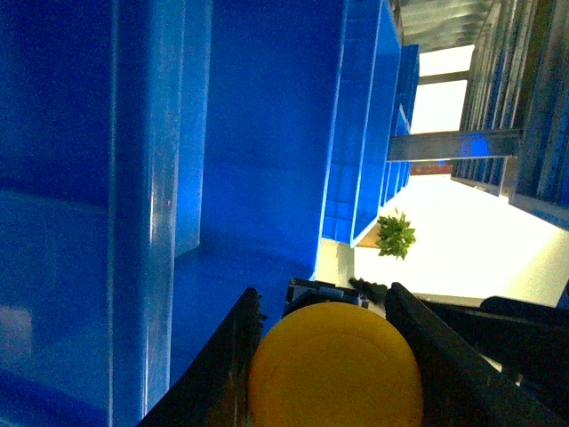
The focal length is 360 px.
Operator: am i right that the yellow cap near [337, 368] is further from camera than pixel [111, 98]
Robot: No
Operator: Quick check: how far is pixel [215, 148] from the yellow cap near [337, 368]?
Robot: Approx. 41.4 centimetres
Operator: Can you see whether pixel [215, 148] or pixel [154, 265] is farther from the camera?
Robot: Pixel [215, 148]
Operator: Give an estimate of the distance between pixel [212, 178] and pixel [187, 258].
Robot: Approx. 10.8 centimetres
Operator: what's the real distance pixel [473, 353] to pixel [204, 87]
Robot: Approx. 43.6 centimetres
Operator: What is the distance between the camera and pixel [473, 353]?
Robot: Approx. 7.5 centimetres
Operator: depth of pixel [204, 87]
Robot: Approx. 44.1 centimetres
